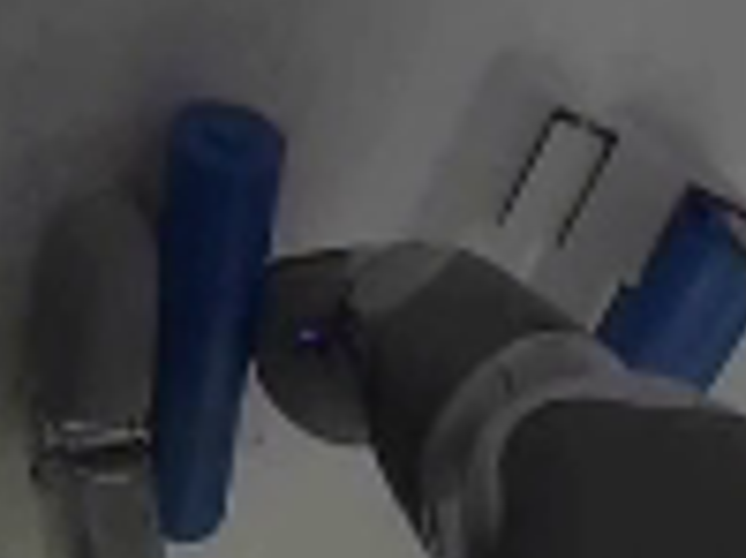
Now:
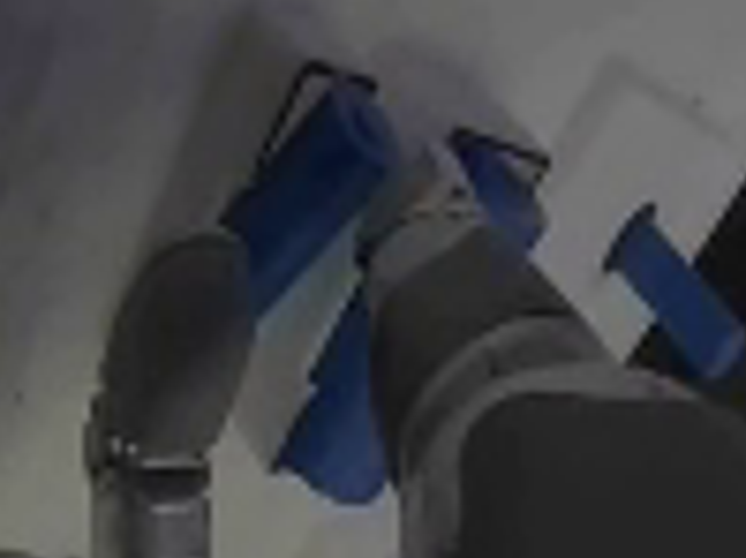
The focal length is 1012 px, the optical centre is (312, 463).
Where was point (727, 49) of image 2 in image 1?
out of view
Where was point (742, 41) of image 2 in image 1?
out of view
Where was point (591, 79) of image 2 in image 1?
out of view
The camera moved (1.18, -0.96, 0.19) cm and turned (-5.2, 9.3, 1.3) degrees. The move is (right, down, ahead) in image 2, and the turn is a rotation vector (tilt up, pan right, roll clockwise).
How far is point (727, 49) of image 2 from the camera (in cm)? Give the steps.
In image 1: out of view, so can't triangulate
Estimated depth ≈ 27.5 cm
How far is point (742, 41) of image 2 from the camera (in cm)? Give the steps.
In image 1: out of view, so can't triangulate
Estimated depth ≈ 27.9 cm
